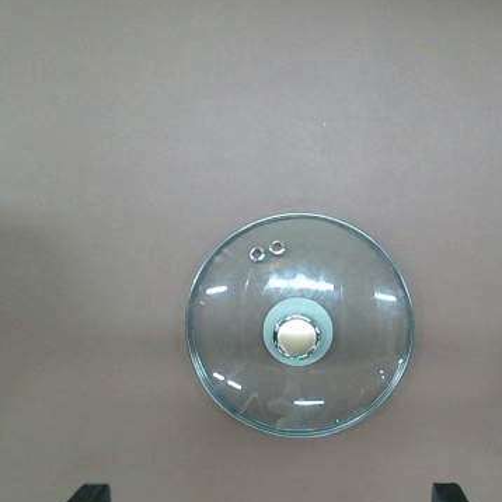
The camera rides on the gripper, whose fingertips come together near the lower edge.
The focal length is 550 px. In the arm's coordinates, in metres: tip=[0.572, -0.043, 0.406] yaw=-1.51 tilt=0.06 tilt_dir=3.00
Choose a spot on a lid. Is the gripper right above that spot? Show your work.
Lid: pixel (300, 304)
Where the gripper would land: (302, 296)
Error right in the picture: about -0.001 m
Error up in the picture: about -0.007 m
Picture right, in the arm's axes = (cos(yaw), sin(yaw)) = (cos(-1.51), sin(-1.51)) = (0.061, -0.998)
Picture up, in the arm's axes = (-sin(yaw), cos(yaw)) = (0.998, 0.061)
Move = error right * picture right + error up * picture up = -0.001 * (0.061, -0.998) + (-0.007) * (0.998, 0.061) = (-0.007, 0.001) m
New position = tip + move = (0.572, -0.043) + (-0.007, 0.001) = (0.565, -0.042) m
Length of the move = sqrt((-0.007)^2 + 0.001^2) = 0.007 m
Lined up (within 0.02 m)? 0.007 < 0.02, so yes
